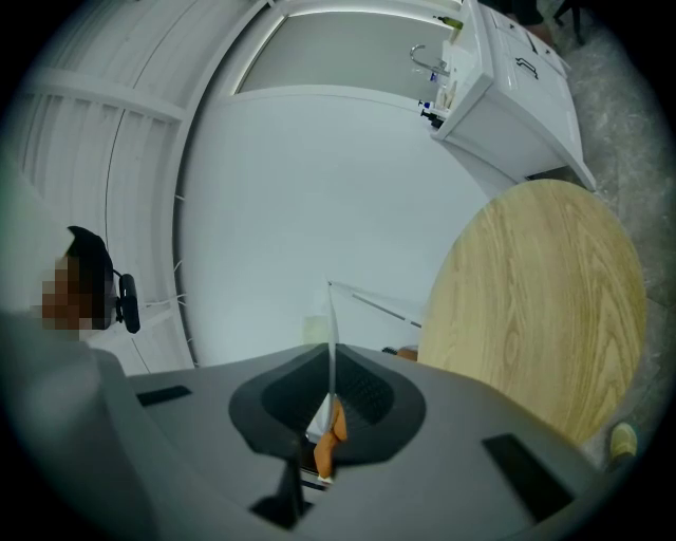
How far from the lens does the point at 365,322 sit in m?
0.927

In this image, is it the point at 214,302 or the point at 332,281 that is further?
the point at 214,302

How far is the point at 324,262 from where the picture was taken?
0.880m

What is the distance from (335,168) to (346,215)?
24.9 centimetres

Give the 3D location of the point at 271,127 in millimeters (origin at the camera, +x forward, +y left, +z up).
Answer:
(721, 393, 847)

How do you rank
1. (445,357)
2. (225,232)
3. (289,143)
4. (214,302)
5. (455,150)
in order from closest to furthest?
(445,357) → (455,150) → (289,143) → (225,232) → (214,302)

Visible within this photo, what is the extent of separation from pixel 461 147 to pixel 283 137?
935 millimetres

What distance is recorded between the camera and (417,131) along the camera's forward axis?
59.3 centimetres

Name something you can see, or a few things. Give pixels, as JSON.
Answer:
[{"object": "plate", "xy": [330, 318]}, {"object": "table", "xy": [539, 308]}]

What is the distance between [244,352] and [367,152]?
1763mm

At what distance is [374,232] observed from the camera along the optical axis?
785mm

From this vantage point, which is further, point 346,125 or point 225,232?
point 225,232

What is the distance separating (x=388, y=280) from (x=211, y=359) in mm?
2160

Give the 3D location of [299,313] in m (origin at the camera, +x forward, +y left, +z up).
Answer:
(1.001, 0.251, -0.283)

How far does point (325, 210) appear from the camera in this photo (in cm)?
80.2

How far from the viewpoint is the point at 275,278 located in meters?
0.971

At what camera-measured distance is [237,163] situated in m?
0.820

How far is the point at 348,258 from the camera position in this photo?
33.41 inches
